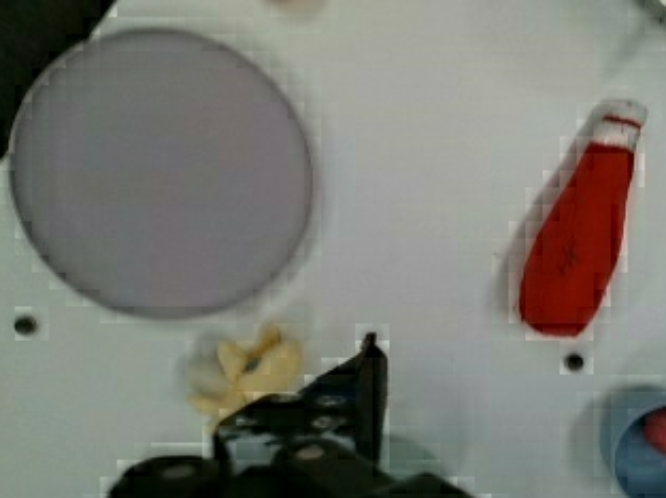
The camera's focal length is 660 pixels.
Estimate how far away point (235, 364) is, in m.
0.534
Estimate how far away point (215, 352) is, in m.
0.541
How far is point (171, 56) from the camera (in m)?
0.515
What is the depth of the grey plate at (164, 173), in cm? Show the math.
Physical size ≈ 23.2 cm
Edges: (13, 173), (311, 173)
Size in the image = 311 − 13 = 298 px
Distance from the camera = focal length × physical size ÷ size in the image = 660 × 23.2 ÷ 298 = 51.4 cm
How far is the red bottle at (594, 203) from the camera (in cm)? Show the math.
Physical size ≈ 20.1 cm
Edges: (543, 333), (635, 103)
Size in the image = √((635 − 543)² + (333 − 103)²) = 248 px
Distance from the camera = focal length × physical size ÷ size in the image = 660 × 20.1 ÷ 248 = 53.5 cm
